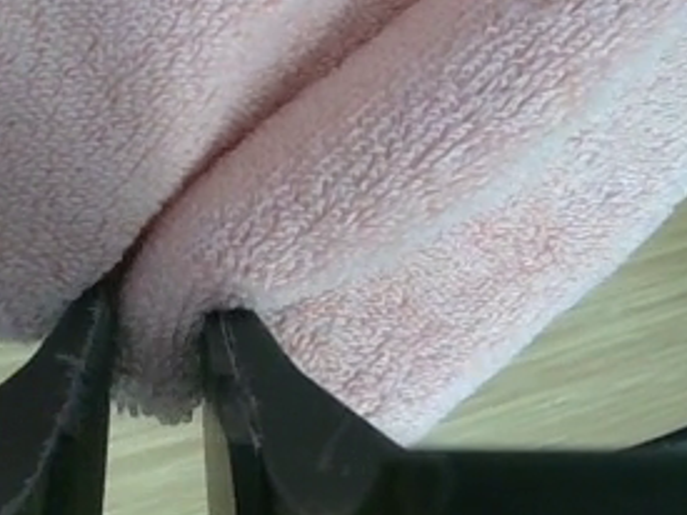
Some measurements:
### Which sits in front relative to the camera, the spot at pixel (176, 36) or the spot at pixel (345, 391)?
The spot at pixel (176, 36).

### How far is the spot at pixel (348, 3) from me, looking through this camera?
135 mm.

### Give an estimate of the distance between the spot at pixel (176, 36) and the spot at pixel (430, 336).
59 mm.

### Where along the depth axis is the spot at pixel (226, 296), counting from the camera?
137 mm.

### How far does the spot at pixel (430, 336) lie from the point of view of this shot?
152 mm.

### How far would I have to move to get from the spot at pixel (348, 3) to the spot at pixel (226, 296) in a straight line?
44 mm.

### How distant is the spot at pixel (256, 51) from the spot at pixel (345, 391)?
53 mm.

